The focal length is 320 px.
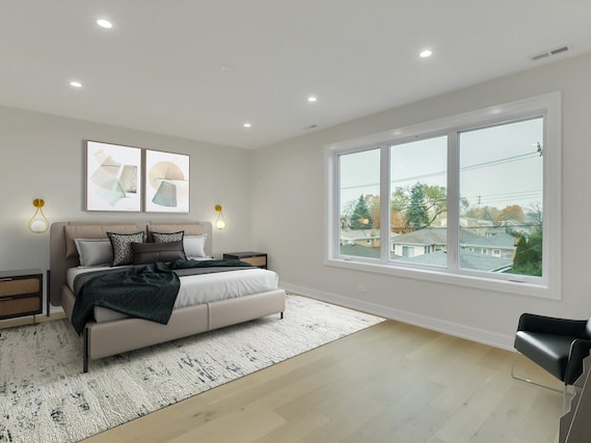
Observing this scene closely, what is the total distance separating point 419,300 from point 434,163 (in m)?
1.62

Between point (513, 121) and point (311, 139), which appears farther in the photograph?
point (311, 139)

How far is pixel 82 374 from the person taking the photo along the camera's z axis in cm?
255

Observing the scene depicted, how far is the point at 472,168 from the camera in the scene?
344 cm

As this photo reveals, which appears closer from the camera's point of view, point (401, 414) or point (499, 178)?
point (401, 414)

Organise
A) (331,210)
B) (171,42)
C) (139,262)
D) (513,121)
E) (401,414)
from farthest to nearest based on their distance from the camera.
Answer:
(331,210) > (139,262) > (513,121) > (171,42) > (401,414)

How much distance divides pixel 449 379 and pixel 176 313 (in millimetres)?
2409

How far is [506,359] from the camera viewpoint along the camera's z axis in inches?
111

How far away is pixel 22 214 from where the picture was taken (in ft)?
13.4

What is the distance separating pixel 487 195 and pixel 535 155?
0.55 m

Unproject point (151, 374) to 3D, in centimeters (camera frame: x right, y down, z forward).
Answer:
(-115, 122, 257)

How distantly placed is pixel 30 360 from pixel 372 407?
2864 mm

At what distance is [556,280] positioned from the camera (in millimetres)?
2765

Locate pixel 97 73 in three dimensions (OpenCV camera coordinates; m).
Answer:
(-1.87, -1.40, 3.05)

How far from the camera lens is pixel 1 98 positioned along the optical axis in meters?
3.71

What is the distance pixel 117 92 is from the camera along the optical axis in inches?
139

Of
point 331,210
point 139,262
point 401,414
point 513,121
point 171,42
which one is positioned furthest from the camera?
point 331,210

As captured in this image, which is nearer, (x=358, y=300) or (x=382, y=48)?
(x=382, y=48)

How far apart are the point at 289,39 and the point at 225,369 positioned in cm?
269

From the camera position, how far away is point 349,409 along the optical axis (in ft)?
6.91

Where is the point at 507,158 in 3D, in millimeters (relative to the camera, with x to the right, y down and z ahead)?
(2140, -639, 3193)

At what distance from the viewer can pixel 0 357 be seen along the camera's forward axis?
9.37 feet

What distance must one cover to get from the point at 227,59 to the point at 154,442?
2.83 meters
